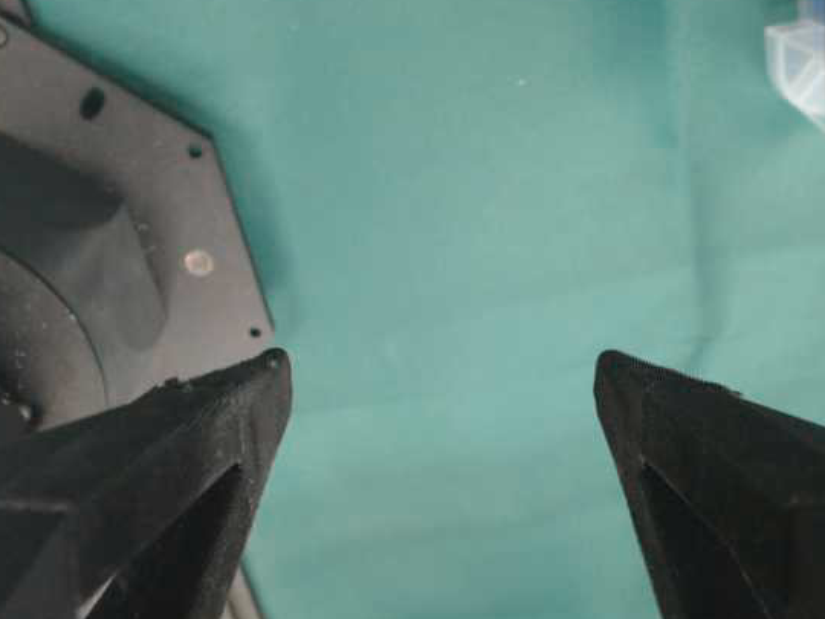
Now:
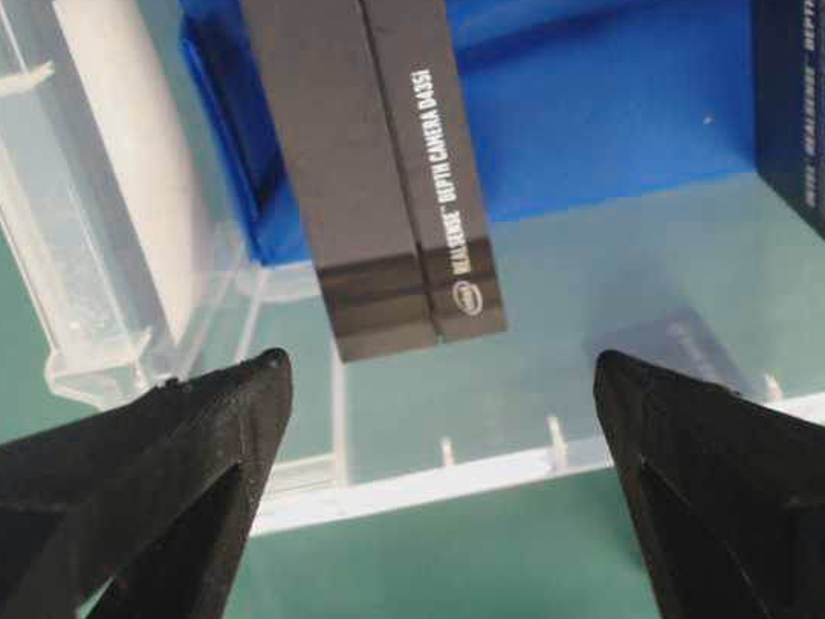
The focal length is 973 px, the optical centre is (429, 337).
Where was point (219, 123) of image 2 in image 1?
out of view
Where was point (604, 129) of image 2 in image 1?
out of view
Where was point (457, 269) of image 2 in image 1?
out of view
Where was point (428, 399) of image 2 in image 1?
out of view
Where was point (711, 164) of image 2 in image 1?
out of view
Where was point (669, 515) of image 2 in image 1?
on the gripper
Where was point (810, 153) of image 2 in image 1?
out of view
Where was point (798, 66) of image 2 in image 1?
out of view
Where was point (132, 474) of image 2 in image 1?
on the gripper
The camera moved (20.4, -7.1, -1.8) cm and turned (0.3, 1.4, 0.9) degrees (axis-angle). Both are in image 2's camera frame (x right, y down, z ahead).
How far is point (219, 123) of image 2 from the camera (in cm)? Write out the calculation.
Same point in image 1: out of view, so can't triangulate
Estimated depth ≈ 33.4 cm
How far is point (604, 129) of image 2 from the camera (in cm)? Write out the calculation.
Same point in image 1: out of view, so can't triangulate
Estimated depth ≈ 36.4 cm
